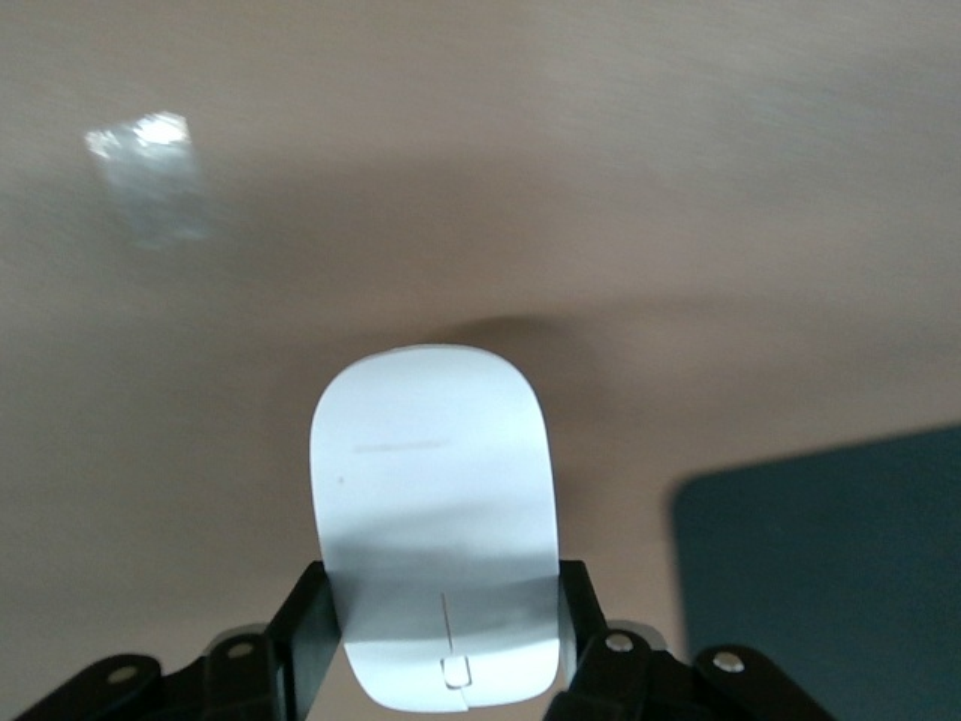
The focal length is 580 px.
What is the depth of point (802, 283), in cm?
16.4
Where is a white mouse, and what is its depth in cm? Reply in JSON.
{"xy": [431, 458], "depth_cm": 14.5}
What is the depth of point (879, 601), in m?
0.202
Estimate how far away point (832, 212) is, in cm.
15.7
